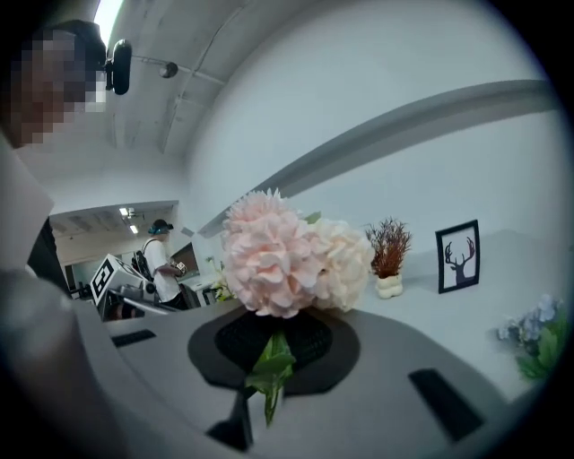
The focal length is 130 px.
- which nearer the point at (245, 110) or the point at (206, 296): the point at (245, 110)
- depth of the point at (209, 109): 1.40 m
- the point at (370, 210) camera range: 0.69 m
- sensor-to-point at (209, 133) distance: 1.43 m
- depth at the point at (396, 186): 0.58 m
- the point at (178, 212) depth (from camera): 2.16 m
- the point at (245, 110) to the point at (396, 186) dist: 1.33 m
